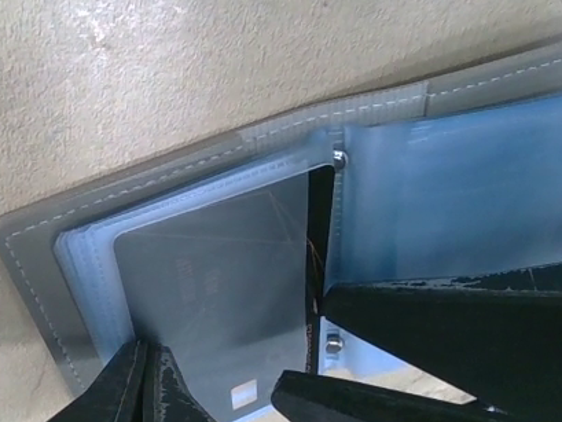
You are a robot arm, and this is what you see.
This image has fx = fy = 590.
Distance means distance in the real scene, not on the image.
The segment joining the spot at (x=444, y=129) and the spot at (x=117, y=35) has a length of 3.0 in.
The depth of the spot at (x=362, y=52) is 5.4 in.
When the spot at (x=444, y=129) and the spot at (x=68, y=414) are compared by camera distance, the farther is the spot at (x=444, y=129).
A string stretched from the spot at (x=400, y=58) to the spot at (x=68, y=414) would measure 4.1 in.
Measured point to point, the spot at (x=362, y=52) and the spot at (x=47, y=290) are 3.5 in apart.
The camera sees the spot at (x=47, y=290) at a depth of 5.1 in.
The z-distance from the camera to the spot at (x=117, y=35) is 4.2 in.
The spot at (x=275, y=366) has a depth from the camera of 6.8 in.
